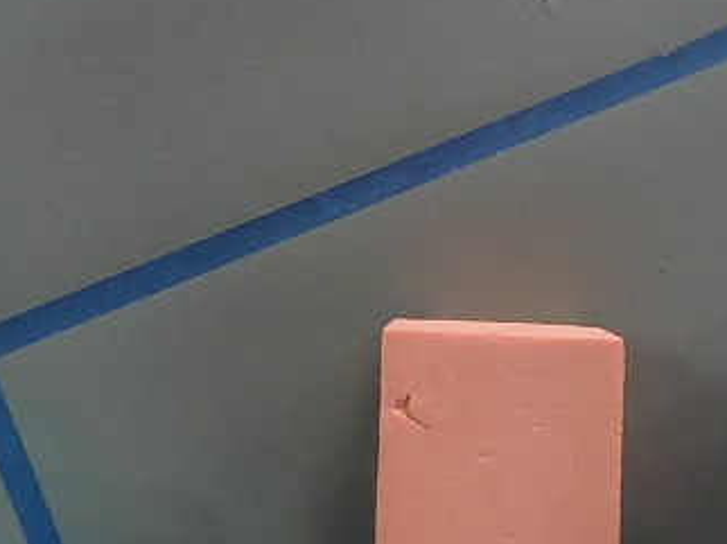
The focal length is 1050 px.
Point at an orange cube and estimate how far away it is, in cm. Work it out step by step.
Pixel: (497, 411)
Edge pixels: (380, 443), (619, 448)
Size in the image = sqrt((619 - 380)^2 + (448 - 443)^2) = 239 px
True size ≈ 6.1 cm
Distance from the camera = focal length * true size / size in the image = 1050 * 6.1 / 239 = 26.8 cm
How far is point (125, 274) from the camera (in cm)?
32.7
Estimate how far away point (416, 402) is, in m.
0.270
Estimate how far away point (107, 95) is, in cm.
32.8
